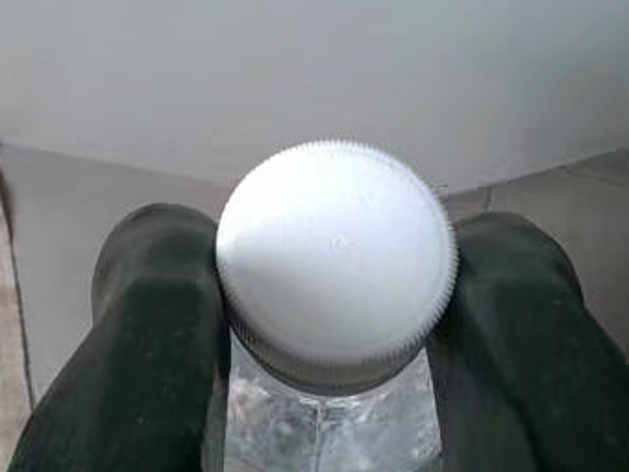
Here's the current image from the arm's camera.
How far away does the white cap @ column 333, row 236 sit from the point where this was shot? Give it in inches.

3.2in

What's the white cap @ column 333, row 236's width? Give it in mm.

28mm

